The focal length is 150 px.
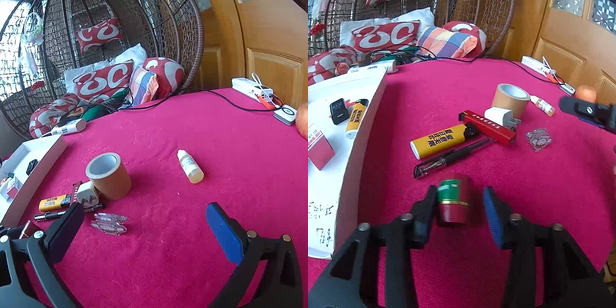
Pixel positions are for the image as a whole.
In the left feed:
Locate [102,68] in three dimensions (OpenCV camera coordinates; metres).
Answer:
(-0.308, -0.540, 0.757)

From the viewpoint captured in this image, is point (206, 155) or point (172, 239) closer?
point (172, 239)

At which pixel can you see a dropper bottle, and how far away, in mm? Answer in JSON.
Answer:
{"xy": [190, 166], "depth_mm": 185}

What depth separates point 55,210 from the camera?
187 mm

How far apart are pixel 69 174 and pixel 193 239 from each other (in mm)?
253

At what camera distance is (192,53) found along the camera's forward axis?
463 millimetres

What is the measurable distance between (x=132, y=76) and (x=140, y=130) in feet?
1.518

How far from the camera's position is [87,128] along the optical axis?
40.6cm

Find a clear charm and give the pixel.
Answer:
(109, 224)

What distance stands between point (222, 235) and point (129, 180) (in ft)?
0.482

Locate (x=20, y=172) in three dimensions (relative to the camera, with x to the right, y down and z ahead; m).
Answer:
(-0.402, 0.052, 0.300)

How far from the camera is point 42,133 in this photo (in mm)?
447

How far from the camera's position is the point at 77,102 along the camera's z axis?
27.22 inches

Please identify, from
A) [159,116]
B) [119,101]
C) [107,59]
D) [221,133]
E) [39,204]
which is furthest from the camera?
[107,59]

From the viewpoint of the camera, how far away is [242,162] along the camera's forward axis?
0.637 feet

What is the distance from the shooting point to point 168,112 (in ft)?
1.199

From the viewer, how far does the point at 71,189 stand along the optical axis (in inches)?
8.79

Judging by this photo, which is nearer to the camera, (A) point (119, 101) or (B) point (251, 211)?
(B) point (251, 211)

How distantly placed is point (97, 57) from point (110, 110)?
0.624m
